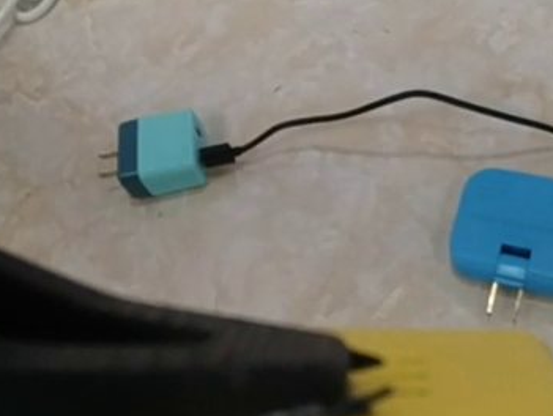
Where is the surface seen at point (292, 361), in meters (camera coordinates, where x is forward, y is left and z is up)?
(0.079, -0.002, -0.015)

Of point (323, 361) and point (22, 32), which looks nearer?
point (323, 361)

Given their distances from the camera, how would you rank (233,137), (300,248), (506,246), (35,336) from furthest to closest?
(233,137) → (300,248) → (506,246) → (35,336)

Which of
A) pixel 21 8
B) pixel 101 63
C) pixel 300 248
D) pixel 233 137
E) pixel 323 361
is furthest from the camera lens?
pixel 21 8

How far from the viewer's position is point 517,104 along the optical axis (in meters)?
0.422

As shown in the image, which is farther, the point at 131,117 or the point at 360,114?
the point at 131,117

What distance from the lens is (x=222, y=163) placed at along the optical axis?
44.1 cm

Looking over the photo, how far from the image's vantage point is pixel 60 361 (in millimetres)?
73

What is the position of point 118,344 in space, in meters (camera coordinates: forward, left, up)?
(0.094, 0.019, -0.016)

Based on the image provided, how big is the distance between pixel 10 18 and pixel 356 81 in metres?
0.262

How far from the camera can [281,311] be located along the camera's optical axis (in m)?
0.407

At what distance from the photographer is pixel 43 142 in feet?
1.629

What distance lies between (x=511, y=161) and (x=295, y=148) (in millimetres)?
118

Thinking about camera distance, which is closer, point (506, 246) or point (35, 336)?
point (35, 336)

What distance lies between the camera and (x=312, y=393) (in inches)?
3.06

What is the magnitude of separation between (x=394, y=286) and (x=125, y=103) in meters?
0.208

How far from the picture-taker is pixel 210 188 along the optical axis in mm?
449

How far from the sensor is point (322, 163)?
43.7 centimetres

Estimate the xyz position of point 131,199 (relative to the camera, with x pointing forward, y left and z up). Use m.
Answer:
(0.460, 0.083, 0.005)

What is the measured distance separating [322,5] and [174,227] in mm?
166

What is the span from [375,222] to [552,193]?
0.091 meters

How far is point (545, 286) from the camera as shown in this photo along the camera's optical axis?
36.3cm

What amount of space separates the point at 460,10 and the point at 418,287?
6.84 inches
